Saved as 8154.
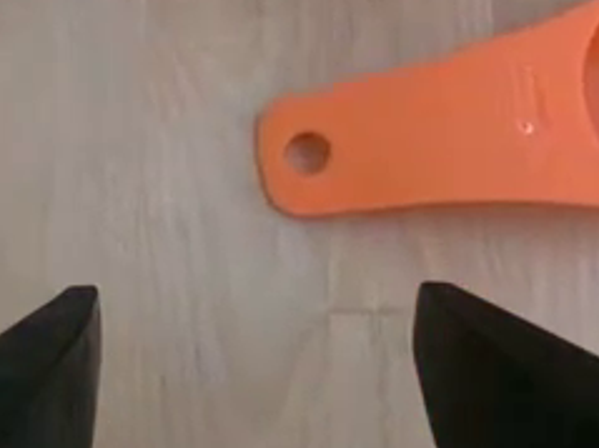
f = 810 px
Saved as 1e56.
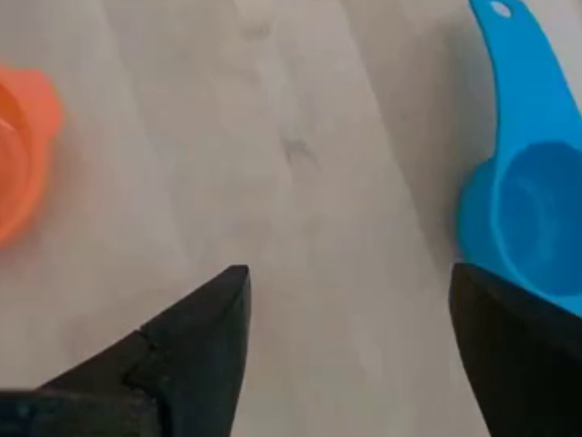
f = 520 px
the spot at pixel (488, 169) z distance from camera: 20 cm
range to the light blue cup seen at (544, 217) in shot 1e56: 21 cm
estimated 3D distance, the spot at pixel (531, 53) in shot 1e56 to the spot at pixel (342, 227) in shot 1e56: 11 cm
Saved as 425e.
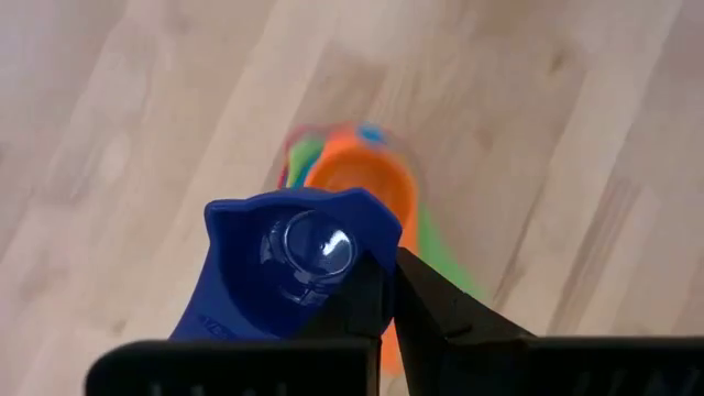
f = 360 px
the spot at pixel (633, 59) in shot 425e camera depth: 27 cm
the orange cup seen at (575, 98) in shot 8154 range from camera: 19 cm
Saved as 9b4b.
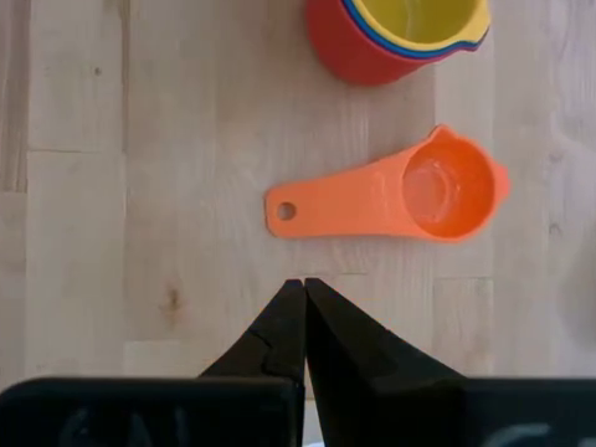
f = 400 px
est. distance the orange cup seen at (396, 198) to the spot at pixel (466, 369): 13 cm
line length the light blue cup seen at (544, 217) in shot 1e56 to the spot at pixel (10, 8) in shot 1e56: 22 cm
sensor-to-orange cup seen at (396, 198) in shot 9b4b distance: 22 cm
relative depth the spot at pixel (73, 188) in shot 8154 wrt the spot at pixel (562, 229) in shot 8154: -4 cm
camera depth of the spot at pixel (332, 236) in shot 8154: 20 cm
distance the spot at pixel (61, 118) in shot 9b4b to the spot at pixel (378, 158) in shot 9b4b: 18 cm
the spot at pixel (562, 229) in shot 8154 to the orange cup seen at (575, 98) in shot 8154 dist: 4 cm
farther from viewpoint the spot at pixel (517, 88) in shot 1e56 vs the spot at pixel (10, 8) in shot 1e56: the spot at pixel (517, 88) in shot 1e56
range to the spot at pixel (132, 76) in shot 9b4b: 20 cm
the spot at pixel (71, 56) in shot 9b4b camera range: 19 cm
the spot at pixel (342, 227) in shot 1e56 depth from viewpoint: 20 cm
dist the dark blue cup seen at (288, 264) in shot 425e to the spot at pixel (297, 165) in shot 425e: 9 cm
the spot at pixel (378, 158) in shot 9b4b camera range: 25 cm
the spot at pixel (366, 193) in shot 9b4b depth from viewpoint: 22 cm
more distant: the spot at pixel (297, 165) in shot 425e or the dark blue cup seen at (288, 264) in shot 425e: the spot at pixel (297, 165) in shot 425e
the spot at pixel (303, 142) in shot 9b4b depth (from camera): 23 cm
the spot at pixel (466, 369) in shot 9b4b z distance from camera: 27 cm
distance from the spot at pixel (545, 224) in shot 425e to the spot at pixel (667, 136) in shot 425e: 12 cm
